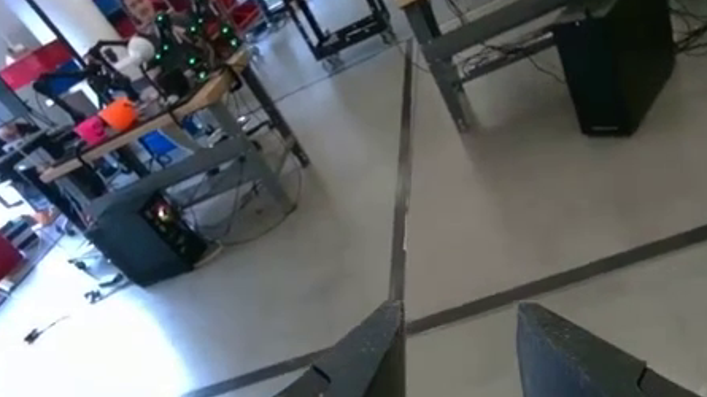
The 3D distance between the spot at pixel x=622, y=75 and the spot at pixel x=18, y=107 comes to 3.58 m.
Between the spot at pixel x=18, y=107 and the spot at pixel x=583, y=197, the one that comes first in depth is the spot at pixel x=583, y=197.
The spot at pixel x=622, y=75 appears at a camera distance of 2.06 m.
Straight-line distance, the spot at pixel x=598, y=205 to the spot at pixel x=444, y=113: 1.51 m.
